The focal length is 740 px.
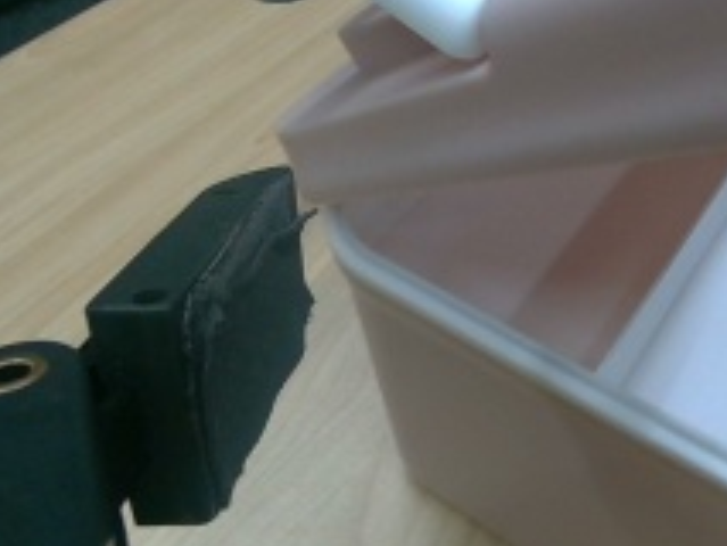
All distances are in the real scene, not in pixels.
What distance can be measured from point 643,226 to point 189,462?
142 millimetres

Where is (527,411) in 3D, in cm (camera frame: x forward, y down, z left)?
(16.1, 3.1, -3.6)

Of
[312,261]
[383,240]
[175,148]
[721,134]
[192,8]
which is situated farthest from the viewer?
[192,8]

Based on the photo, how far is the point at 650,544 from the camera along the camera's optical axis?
0.550ft

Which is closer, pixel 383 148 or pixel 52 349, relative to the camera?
pixel 52 349

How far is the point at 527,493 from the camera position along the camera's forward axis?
199 millimetres

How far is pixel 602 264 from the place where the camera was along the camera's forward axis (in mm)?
181

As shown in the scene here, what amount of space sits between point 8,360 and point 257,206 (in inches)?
1.24

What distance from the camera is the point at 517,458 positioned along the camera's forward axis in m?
0.19

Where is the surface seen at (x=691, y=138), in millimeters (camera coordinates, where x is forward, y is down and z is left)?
(82, -16, -39)

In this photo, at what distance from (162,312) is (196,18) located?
0.44 m

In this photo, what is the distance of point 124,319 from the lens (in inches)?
3.04

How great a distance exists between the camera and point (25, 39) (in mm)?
1675

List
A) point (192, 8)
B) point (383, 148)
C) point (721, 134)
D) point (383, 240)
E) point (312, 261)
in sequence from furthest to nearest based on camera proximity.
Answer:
1. point (192, 8)
2. point (312, 261)
3. point (383, 240)
4. point (383, 148)
5. point (721, 134)

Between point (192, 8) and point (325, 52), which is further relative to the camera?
point (192, 8)

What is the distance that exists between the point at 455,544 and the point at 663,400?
116 millimetres

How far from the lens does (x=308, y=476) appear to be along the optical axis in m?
0.27

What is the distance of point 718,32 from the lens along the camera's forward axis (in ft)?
0.24

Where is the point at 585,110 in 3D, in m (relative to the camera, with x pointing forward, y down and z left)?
(0.091, -0.021, -0.028)

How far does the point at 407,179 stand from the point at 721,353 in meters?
0.09

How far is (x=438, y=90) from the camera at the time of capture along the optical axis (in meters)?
0.11

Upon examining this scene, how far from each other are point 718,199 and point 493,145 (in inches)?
3.82

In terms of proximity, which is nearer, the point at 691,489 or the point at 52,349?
the point at 52,349
